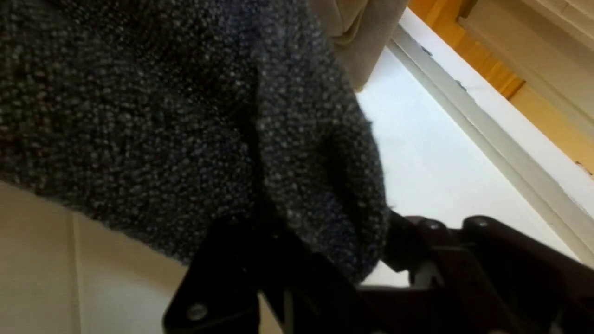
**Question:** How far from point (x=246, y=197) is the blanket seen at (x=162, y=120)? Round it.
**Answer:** My estimate is 4 cm.

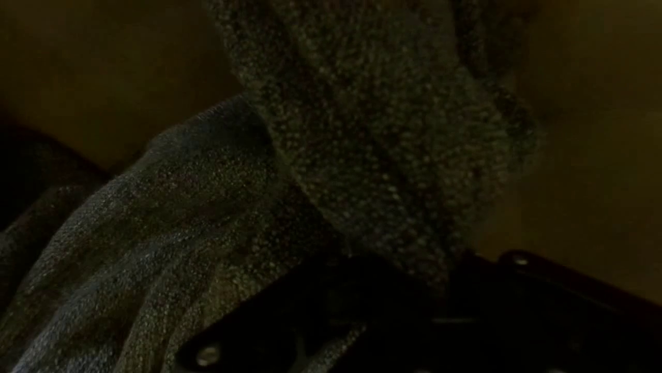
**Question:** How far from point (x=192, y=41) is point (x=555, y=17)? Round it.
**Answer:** My estimate is 28 cm.

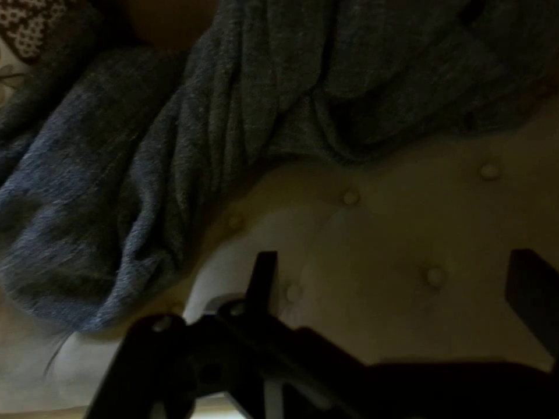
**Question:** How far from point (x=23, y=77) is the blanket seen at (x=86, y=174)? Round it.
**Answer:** My estimate is 10 cm.

